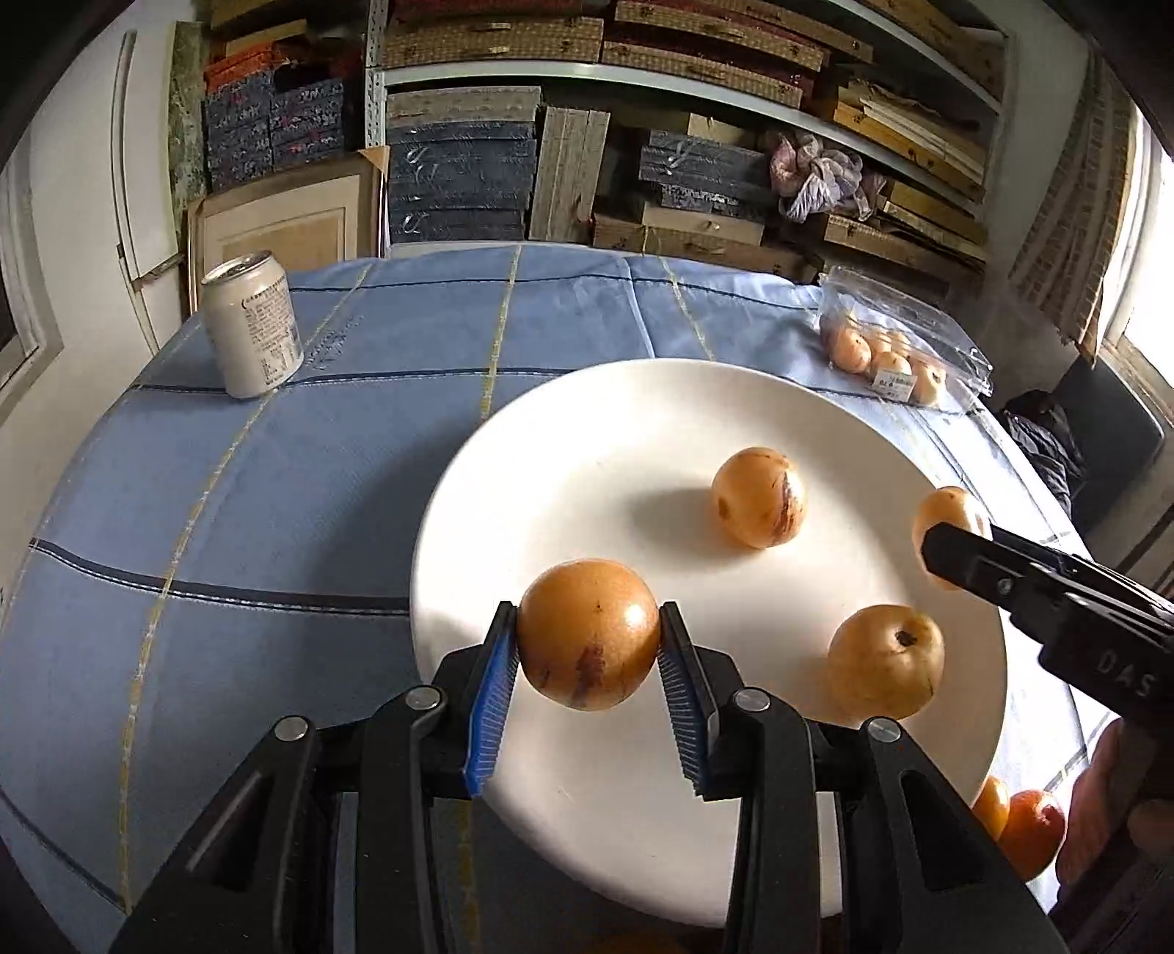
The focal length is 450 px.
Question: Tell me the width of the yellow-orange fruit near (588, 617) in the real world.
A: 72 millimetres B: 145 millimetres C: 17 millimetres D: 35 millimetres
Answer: D

